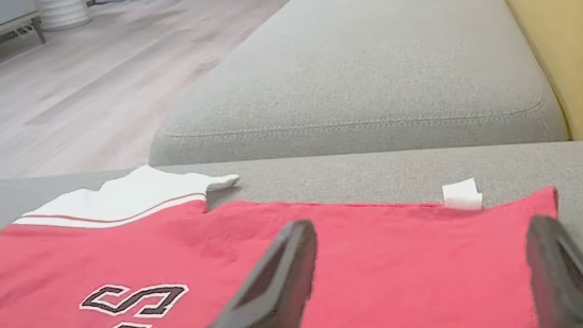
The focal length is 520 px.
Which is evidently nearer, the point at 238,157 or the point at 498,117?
the point at 498,117

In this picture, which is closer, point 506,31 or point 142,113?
point 506,31

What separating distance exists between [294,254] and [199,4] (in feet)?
12.238

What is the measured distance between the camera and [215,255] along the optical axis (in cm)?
36.8

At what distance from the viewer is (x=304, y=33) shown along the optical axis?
962mm

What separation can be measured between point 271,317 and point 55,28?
12.556 feet

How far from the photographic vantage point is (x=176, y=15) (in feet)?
11.173

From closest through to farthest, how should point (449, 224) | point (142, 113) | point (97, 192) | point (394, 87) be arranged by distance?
1. point (449, 224)
2. point (97, 192)
3. point (394, 87)
4. point (142, 113)

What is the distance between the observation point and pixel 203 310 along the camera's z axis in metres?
0.319

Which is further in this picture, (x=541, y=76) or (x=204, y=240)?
(x=541, y=76)

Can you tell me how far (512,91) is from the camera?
25.38 inches

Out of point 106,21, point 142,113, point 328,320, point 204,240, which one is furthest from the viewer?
point 106,21

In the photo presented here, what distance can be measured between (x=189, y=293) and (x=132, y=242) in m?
0.090

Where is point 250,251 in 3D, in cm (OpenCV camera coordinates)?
(-2.7, 5.9, 36.4)

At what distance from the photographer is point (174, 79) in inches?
86.41

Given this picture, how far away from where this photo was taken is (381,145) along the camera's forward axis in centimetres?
65.3

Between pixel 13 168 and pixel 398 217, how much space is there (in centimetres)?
154.5

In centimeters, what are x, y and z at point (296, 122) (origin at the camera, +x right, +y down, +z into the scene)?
(0.8, -5.3, 68.8)

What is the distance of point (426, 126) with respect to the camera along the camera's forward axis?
2.080ft

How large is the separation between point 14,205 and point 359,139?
359 mm

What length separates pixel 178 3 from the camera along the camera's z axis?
3746mm

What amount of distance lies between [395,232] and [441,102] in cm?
34.6

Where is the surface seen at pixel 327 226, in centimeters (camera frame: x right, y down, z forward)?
(2.5, 4.4, 36.7)
